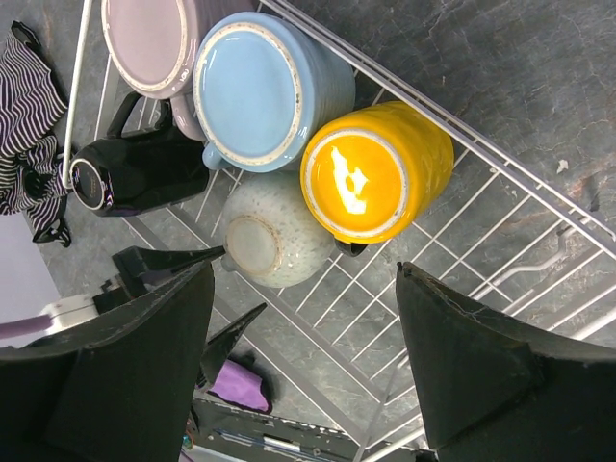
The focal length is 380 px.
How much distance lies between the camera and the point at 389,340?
0.420 meters

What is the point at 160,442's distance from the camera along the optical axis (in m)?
0.095

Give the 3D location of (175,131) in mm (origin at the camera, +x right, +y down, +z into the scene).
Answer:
(-137, -105, 389)

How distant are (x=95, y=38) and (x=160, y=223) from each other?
25.7 cm

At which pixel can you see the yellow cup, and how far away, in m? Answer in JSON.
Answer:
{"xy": [371, 173], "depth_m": 0.224}

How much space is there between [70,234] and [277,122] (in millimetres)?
618

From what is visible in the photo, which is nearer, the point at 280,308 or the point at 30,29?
the point at 280,308

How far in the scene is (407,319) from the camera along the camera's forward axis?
13.2cm

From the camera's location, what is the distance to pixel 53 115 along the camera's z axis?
561 mm

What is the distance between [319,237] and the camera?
0.289 m

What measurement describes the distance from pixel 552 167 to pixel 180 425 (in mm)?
310

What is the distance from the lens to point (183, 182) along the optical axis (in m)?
0.382

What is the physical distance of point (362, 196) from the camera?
0.759ft

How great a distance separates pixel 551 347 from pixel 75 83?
0.373m

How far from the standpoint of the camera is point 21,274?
0.814 m

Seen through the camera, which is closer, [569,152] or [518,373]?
[518,373]

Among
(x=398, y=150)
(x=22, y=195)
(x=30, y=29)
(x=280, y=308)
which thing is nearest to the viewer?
(x=398, y=150)

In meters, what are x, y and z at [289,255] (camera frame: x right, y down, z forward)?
(-0.014, 0.018, 0.283)
